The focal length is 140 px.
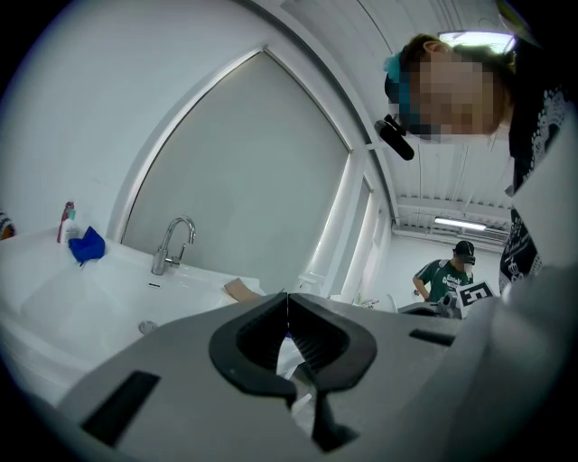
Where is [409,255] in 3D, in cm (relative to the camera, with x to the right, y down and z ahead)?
(332.1, 74.8, 292.9)

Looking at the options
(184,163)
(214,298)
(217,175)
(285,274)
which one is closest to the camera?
(214,298)

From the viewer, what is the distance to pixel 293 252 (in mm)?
1248

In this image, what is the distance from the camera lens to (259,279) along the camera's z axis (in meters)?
1.04

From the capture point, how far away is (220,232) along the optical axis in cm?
79.0

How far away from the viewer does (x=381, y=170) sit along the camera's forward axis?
207.7cm

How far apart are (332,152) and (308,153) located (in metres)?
0.46

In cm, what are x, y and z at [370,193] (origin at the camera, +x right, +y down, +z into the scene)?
(160.8, -67.3, 234.4)

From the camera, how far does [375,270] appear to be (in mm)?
2666

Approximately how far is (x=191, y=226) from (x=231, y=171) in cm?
50.7

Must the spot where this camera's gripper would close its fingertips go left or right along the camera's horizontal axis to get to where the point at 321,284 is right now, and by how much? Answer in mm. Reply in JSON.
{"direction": "right", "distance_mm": 106}

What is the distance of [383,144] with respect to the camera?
145.5 centimetres

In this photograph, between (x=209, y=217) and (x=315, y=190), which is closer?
(x=209, y=217)

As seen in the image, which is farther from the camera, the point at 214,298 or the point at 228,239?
the point at 228,239

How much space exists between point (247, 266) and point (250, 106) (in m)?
1.15

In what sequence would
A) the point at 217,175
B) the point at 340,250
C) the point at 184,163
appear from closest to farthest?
the point at 184,163 → the point at 217,175 → the point at 340,250

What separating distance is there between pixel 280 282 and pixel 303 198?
31.87 inches

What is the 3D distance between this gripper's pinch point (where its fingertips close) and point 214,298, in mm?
543

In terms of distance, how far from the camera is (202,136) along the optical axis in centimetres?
61.7

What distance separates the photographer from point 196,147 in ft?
2.00

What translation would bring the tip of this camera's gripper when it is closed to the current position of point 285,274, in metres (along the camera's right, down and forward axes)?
(-0.021, 0.380, 1.119)

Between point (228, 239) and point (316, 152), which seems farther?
point (316, 152)

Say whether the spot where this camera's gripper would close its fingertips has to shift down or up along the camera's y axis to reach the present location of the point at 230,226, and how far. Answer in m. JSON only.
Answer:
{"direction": "up", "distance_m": 0.068}

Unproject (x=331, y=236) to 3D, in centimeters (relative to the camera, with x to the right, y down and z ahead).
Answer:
(49.1, 9.4, 145.5)

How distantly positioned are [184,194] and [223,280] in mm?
500

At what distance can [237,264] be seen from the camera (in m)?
0.89

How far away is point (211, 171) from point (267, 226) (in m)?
0.54
